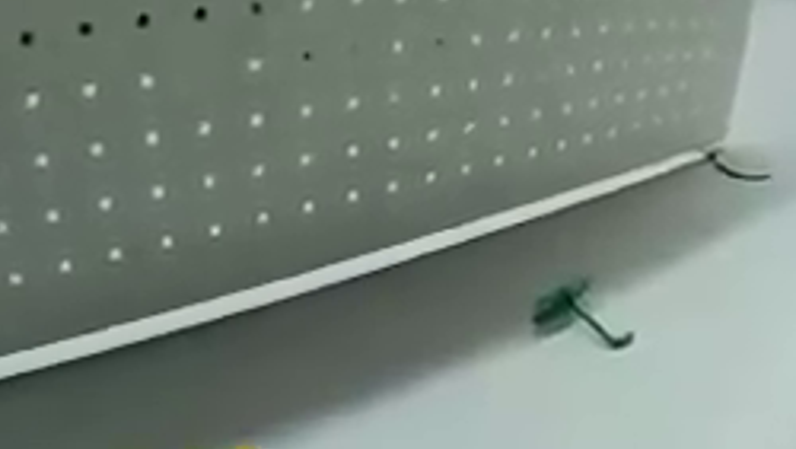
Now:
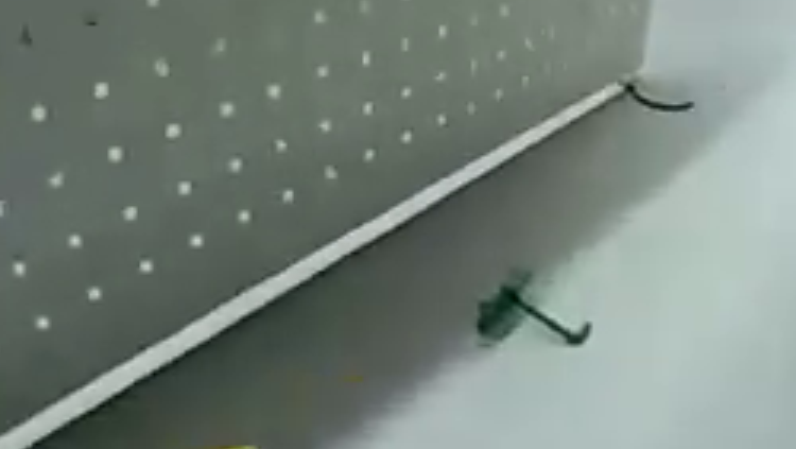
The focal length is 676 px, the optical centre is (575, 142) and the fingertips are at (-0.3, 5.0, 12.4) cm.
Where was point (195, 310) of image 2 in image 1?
[254, 279]
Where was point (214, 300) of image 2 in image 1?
[273, 275]
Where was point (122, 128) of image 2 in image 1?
[218, 108]
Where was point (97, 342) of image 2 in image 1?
[160, 285]
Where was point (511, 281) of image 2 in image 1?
[571, 285]
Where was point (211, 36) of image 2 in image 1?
[318, 46]
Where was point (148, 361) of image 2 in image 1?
[202, 312]
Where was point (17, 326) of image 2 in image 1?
[94, 252]
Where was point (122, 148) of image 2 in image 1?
[211, 124]
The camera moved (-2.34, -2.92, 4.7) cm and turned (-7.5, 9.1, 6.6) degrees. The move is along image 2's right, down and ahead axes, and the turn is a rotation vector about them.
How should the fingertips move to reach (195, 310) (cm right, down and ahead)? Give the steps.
In image 1: (254, 279)
Lens distortion: too large to triangulate
Estimated depth ≈ 25.8 cm
Right of the camera ≈ -16.8 cm
Down from the camera ≈ 7.4 cm
From the fingertips = (right, down, depth) − fingertips = (-16.8, 7.4, 25.8) − (-0.3, 5.0, 12.4) = (-16.5, 2.4, 13.4) cm
Between the fingers? no
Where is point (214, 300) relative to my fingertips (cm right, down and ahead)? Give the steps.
In image 1: (273, 275)
Lens distortion: too large to triangulate
Estimated depth ≈ 26.7 cm
Right of the camera ≈ -16.2 cm
Down from the camera ≈ 7.1 cm
From the fingertips = (right, down, depth) − fingertips = (-16.2, 7.1, 26.7) − (-0.3, 5.0, 12.4) = (-15.9, 2.1, 14.3) cm
Between the fingers? no
